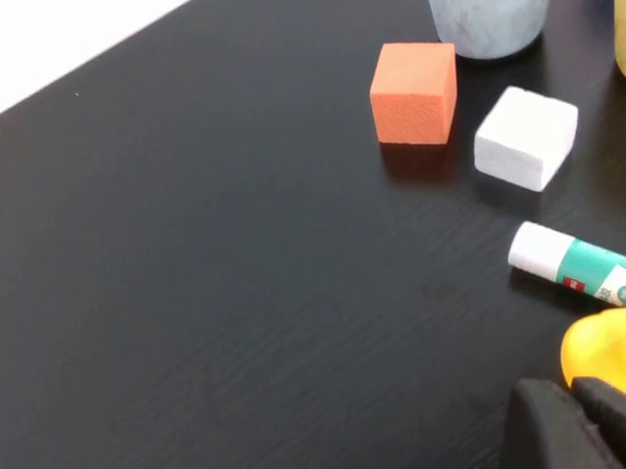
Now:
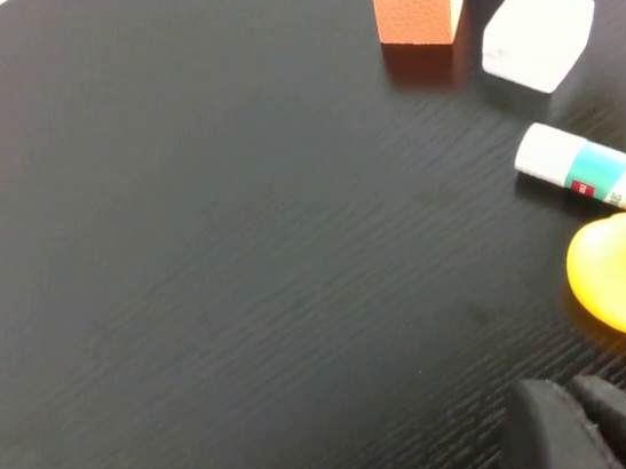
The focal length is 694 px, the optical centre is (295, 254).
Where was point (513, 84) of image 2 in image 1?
[504, 182]
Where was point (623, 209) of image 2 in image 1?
[613, 305]
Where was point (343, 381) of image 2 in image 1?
out of view
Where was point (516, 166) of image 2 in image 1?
[510, 261]
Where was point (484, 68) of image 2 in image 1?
[477, 167]
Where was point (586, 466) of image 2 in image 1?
on the gripper
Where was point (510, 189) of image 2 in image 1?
[505, 283]
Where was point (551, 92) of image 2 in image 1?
[540, 190]
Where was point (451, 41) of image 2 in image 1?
[445, 142]
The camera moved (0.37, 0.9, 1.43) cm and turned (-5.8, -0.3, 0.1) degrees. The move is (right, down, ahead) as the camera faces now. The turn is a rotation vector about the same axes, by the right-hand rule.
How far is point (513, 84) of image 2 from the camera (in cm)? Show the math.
Same point in image 1: (504, 182)
Lens distortion: small
Corrected for the turn = (504, 182) rotated by (5.8, 0.3, -0.1) degrees = (511, 109)
Disparity in y = 109 − 84 = 25 px
Pixels from centre = 109 − 254 = -145 px
Depth = (focal length × move down − pixels from centre × move ahead) ÷ disparity = (694 × 0.9 − (-145) × 1.43) ÷ 25 = (624.6 − (-207.35)) ÷ 25 = 831.95 ÷ 25 = 33.3 cm
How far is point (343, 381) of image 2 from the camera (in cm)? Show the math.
Same point in image 1: out of view, so can't triangulate
Depth ≈ 27.4 cm
